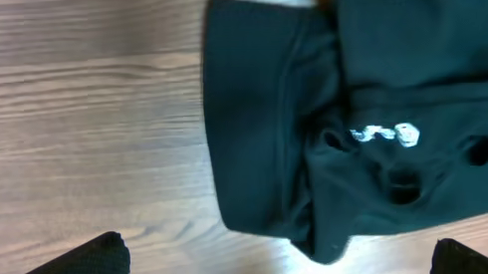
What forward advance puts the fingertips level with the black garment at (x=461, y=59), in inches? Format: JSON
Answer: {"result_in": 6.9}
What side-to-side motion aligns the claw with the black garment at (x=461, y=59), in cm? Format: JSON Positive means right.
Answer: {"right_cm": 13.8}
